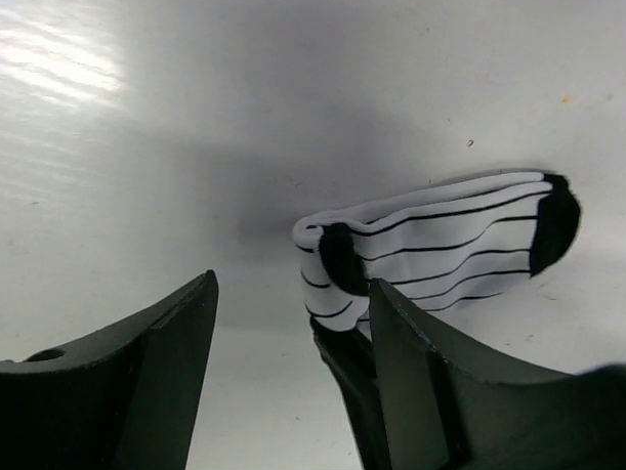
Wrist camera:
Can you tell how far the point at (252, 379) is from the camera? I need it in m. Answer: about 0.234 meters
Does the point at (45, 51) appear deeper in the image than the point at (273, 262)? Answer yes or no. Answer: no
Tell me if the point at (552, 26) is nearer to the camera than 0.088 meters. Answer yes or no. Answer: no
